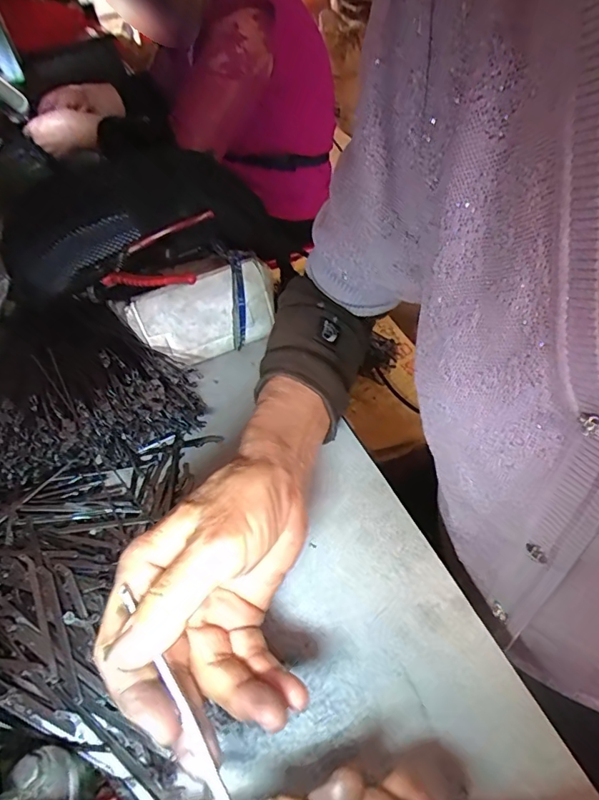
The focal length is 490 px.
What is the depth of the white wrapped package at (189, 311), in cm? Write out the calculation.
Edges: (130, 328), (272, 278)
Real size ≈ 14.0 cm
Apparent size = sqrt((272 - 130)^2 + (328 - 278)^2) = 151 px
Depth = focal length * real size / apparent size = 490 * 14.0 / 151 = 45.4 cm
